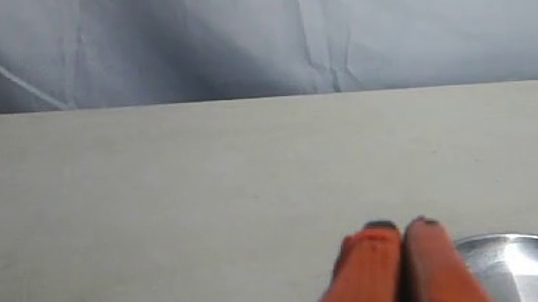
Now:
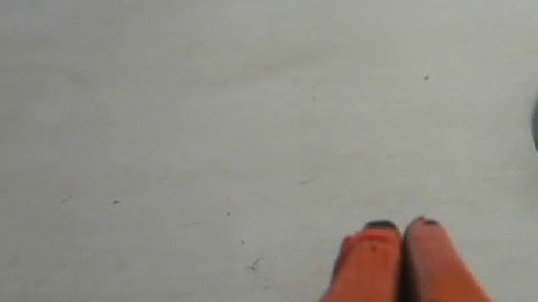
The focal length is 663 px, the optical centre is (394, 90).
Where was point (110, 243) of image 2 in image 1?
out of view
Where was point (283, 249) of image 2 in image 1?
out of view
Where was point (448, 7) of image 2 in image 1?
[259, 194]
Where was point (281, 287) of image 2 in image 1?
out of view
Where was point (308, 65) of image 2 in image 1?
out of view
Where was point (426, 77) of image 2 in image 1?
out of view
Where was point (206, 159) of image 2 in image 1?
out of view
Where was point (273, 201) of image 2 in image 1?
out of view
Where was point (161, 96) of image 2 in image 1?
out of view
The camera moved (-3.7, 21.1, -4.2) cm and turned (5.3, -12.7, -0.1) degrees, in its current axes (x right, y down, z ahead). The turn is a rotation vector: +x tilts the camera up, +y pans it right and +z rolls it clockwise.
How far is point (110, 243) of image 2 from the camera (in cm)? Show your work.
Same point in image 1: out of view, so can't triangulate
Depth ≈ 34.6 cm
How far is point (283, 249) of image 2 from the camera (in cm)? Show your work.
Same point in image 1: out of view, so can't triangulate
Depth ≈ 34.5 cm
